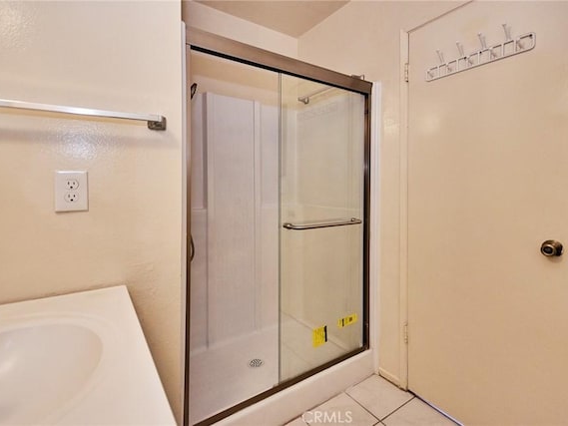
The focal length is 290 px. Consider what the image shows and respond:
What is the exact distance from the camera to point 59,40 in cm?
89

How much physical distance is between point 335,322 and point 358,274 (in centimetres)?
34

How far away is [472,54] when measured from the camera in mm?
1299

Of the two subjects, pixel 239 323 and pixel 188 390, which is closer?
pixel 188 390

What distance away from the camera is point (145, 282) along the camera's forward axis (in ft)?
3.39

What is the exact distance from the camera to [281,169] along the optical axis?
1784mm

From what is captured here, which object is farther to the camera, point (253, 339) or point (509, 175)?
point (253, 339)

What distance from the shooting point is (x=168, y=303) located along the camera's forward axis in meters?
1.08

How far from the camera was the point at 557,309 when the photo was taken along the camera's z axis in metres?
1.09

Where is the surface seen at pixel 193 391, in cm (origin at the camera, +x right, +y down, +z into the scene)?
(-49, 96, 159)

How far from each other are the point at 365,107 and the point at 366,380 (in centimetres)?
168

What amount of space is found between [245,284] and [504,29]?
6.71ft

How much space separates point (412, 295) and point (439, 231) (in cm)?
40

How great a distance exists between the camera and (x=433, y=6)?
144 cm

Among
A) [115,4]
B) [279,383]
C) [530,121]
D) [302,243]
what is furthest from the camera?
[302,243]

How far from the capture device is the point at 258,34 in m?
2.22

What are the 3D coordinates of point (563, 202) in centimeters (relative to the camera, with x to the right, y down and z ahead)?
(106, -4, 106)

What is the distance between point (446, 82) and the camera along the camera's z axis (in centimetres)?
140

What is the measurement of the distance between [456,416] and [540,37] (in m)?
1.75

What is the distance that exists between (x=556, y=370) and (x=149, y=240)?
162 centimetres

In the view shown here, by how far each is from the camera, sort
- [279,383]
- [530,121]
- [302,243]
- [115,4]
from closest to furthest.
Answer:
[115,4]
[530,121]
[279,383]
[302,243]

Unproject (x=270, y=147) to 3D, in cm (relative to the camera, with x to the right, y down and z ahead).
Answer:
(-10, -49, 219)

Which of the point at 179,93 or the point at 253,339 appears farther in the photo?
the point at 253,339
